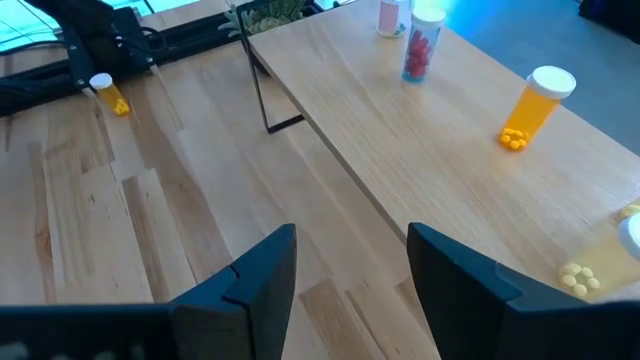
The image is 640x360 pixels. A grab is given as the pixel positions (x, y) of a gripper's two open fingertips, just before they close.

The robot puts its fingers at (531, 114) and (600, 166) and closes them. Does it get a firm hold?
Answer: No

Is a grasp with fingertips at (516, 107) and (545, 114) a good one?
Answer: No

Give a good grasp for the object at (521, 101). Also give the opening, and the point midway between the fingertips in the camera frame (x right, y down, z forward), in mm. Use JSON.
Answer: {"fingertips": [[486, 108], [577, 116]], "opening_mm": 63, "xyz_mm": [148, -50, 233]}

